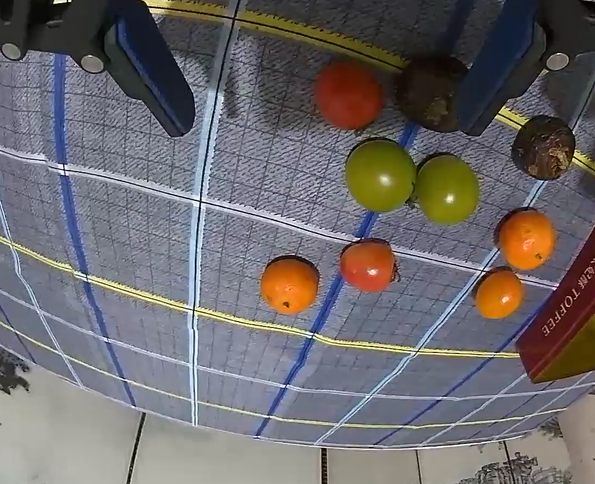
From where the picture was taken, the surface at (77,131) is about 17 cm away.
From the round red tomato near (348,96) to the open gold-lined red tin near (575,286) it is 25 cm.
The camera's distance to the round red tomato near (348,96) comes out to 13 cm.
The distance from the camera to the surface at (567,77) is 13 cm.
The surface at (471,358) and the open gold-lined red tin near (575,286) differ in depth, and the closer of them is the open gold-lined red tin near (575,286).
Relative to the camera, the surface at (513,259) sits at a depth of 18 cm.
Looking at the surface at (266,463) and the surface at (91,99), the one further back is the surface at (266,463).
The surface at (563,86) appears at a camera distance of 13 cm.
